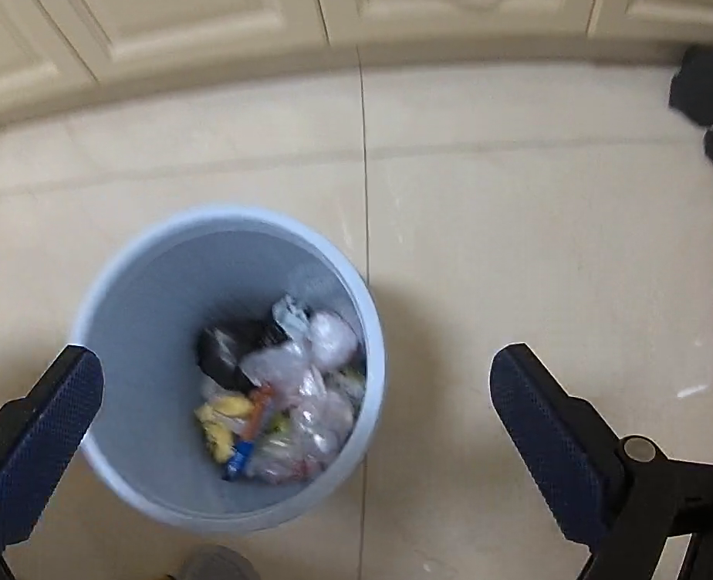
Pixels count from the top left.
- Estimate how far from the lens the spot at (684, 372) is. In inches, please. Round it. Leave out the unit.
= 20
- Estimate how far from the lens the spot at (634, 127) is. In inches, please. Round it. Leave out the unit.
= 25
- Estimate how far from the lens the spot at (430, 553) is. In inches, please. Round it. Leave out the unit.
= 19
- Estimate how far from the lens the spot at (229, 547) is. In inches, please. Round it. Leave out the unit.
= 20
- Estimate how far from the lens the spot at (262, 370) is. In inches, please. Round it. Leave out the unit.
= 18
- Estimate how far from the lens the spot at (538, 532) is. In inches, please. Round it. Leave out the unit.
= 19
